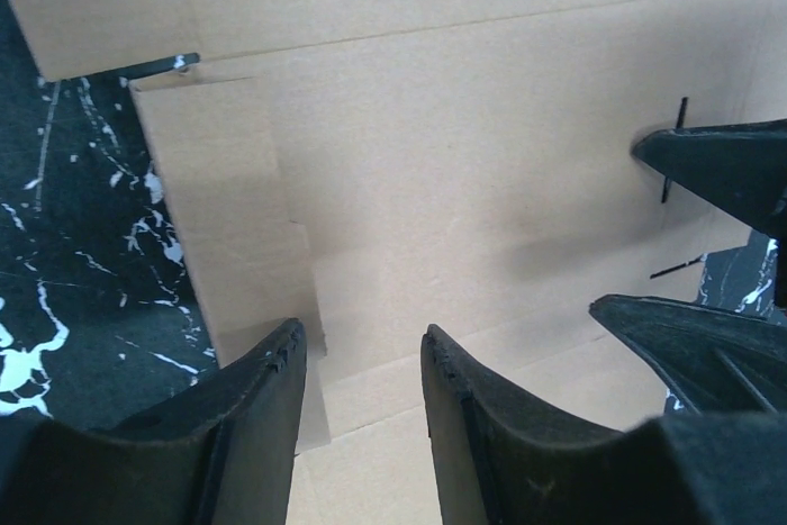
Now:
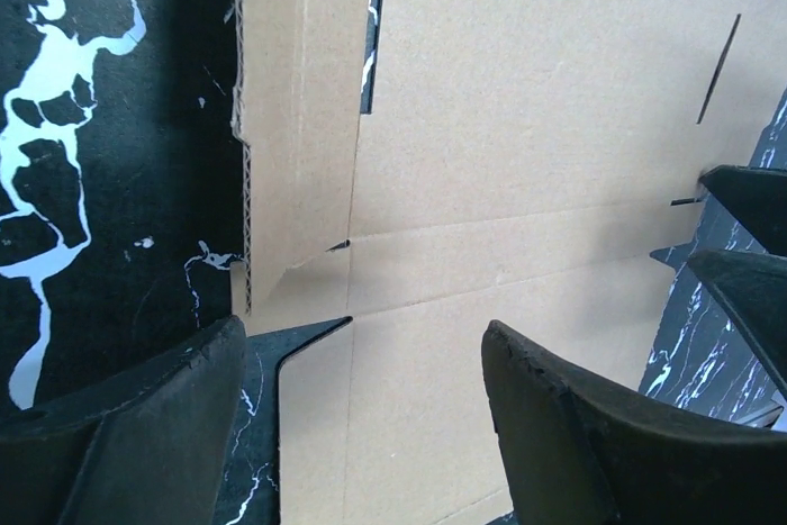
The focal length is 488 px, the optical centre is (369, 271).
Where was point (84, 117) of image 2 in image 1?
[44, 389]
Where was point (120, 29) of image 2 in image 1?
[51, 336]
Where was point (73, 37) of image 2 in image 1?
[22, 351]
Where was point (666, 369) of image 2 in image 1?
hidden
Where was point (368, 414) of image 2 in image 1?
[336, 508]
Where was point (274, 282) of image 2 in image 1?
hidden
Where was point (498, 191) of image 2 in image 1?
[415, 333]
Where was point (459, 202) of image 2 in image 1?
[374, 352]
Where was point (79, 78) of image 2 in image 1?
[33, 370]
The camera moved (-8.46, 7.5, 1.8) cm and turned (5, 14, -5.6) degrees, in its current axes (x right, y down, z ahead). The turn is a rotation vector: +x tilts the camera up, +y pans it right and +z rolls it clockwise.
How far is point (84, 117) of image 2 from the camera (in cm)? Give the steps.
Match in image 1: (44, 389)
Lens distortion: small
With the camera's turn undone = (44, 389) rotated by (-5, -14, 5.6) degrees = (-196, 422)
Parallax in y = 422 - 117 = 305 px
Pixels from centre = 422 - 271 = 151 px
Depth = (focal length * move down - pixels from centre * move ahead) / parallax = (488 * 7.5 - 151 * 1.8) / 305 = (3660 - 271.8) / 305 = 3388.2 / 305 = 11.1 cm
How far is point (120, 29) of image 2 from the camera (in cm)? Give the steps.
Match in image 1: (51, 336)
Lens distortion: small
With the camera's turn undone = (51, 336) rotated by (-5, -14, 5.6) degrees = (-172, 354)
Parallax in y = 354 - 29 = 325 px
Pixels from centre = 354 - 271 = 83 px
Depth = (focal length * move down - pixels from centre * move ahead) / parallax = (488 * 7.5 - 83 * 1.8) / 325 = (3660 - 149.4) / 325 = 3510.6 / 325 = 10.8 cm
